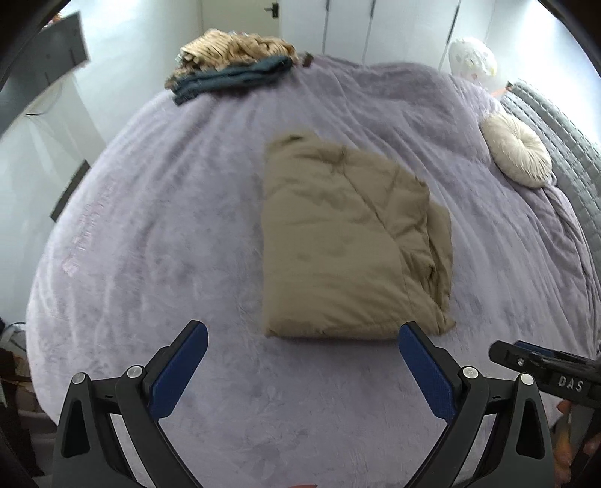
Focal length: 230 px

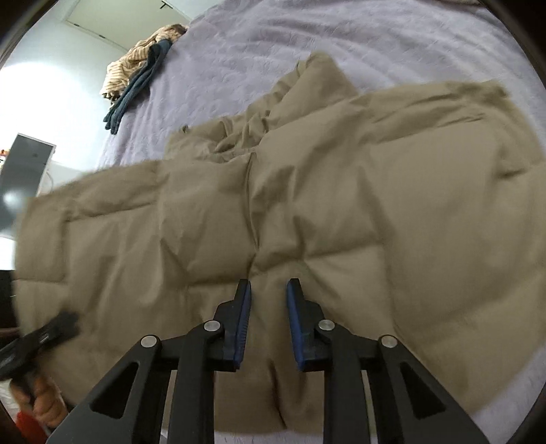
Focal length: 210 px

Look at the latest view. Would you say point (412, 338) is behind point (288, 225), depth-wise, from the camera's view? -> no
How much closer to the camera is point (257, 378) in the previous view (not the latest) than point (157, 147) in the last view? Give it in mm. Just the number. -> 129
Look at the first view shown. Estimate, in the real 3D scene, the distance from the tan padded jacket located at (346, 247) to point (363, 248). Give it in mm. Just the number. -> 22
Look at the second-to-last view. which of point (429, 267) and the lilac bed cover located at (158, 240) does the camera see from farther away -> lilac bed cover located at (158, 240)
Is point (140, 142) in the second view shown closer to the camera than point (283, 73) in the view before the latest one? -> yes
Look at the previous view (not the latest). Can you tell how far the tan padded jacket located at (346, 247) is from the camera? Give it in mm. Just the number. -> 286
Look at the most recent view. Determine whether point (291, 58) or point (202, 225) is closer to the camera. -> point (202, 225)
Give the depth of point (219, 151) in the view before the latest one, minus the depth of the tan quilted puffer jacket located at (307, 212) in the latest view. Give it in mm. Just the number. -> 384
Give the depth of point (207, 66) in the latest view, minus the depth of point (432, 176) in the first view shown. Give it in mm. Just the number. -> -123
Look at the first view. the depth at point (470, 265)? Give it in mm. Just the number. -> 424
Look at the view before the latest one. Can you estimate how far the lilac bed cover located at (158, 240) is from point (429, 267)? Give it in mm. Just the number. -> 472
